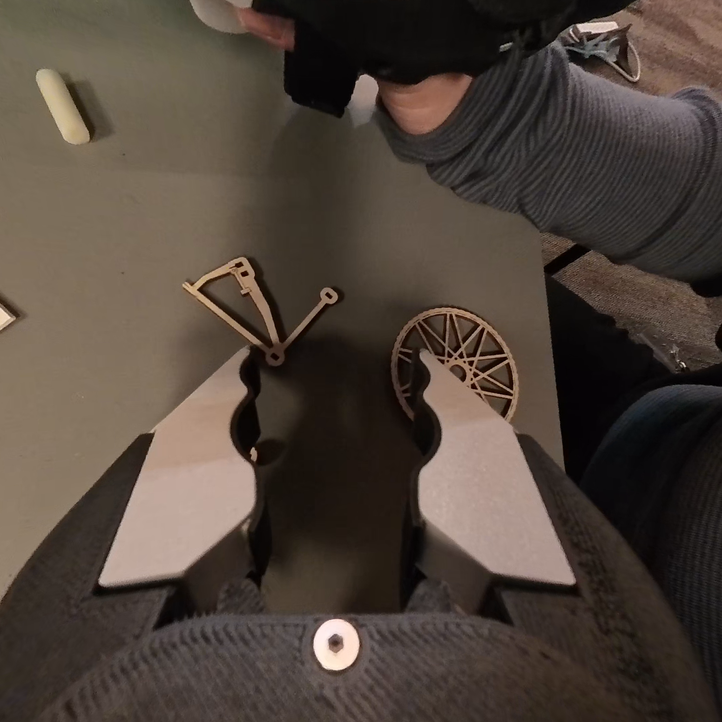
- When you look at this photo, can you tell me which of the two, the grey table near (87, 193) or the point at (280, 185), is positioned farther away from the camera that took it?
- The point at (280, 185).
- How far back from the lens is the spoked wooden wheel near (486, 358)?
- 7.2 in.
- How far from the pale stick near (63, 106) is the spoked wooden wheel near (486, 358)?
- 8.1 in.
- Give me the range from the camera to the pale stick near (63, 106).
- 5.9 in.
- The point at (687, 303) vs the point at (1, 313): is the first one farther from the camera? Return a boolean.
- True
